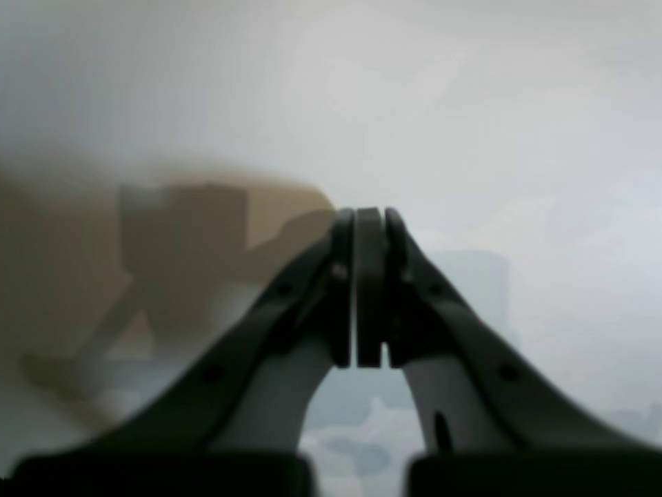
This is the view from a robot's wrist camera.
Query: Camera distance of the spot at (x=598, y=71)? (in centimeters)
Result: I'd estimate 10.8cm.
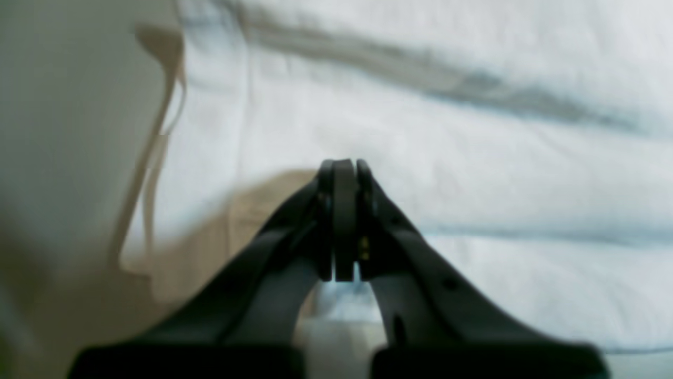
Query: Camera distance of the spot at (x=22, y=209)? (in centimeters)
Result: I'd estimate 14.7cm.
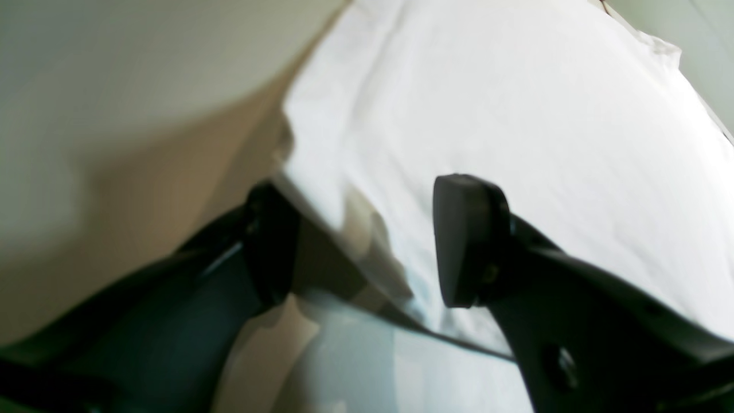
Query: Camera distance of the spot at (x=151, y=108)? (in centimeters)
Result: I'd estimate 10.8cm.
